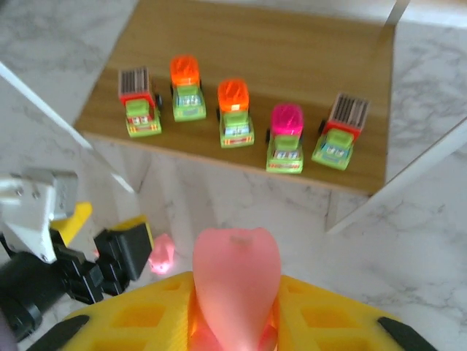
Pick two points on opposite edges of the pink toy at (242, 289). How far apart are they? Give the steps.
Physical size: about 2.2 cm
Endpoints: (196, 288), (277, 291)
Size in the image = sqrt((277 - 196)^2 + (291 - 288)^2) = 81 px
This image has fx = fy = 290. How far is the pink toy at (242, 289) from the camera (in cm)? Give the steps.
Depth = focal length * physical size / size in the image = 290 * 2.2 / 81 = 7.9 cm
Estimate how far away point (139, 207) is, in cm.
41.3
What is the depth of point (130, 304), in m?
0.070
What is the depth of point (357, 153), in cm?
25.0
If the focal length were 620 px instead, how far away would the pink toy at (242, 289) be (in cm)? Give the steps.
Depth = focal length * physical size / size in the image = 620 * 2.2 / 81 = 16.8 cm
